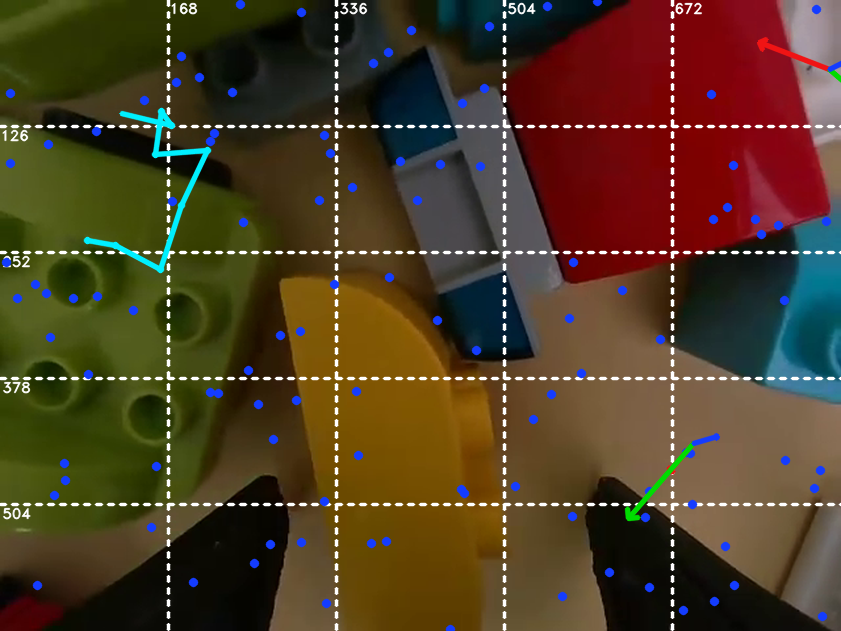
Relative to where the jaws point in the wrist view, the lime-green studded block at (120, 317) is 3.9 cm up.
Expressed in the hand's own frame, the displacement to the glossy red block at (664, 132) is 2.9 cm right, 6.6 cm up and 0.1 cm back.
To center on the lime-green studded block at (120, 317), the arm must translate left.
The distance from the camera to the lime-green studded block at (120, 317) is 7.7 cm.
